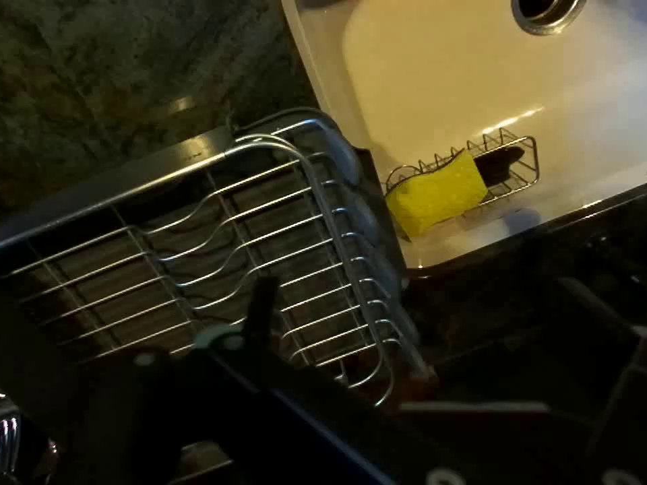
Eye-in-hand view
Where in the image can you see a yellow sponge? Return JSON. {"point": [439, 192]}
